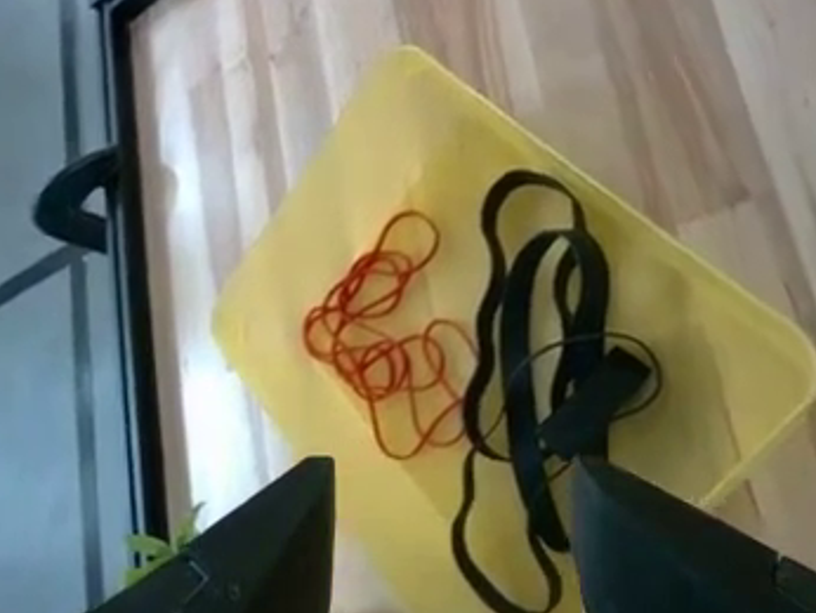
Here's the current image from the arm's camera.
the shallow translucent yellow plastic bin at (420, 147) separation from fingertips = 35.0 cm
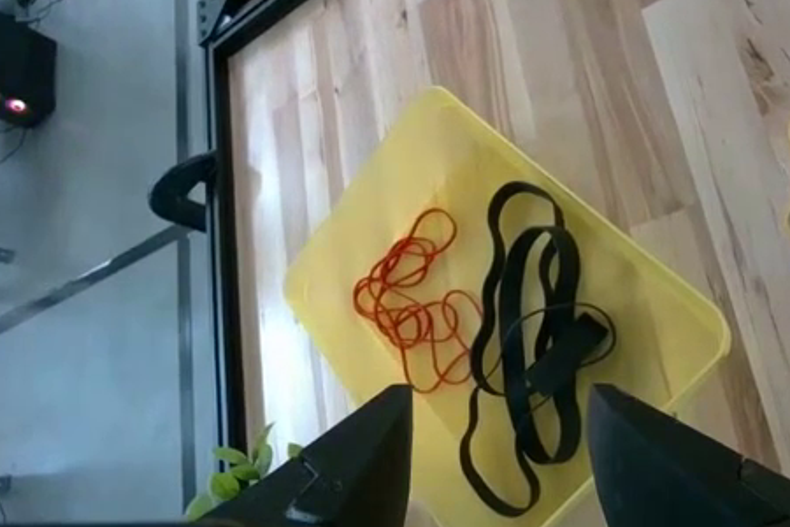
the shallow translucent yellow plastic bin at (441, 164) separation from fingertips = 33.5 cm
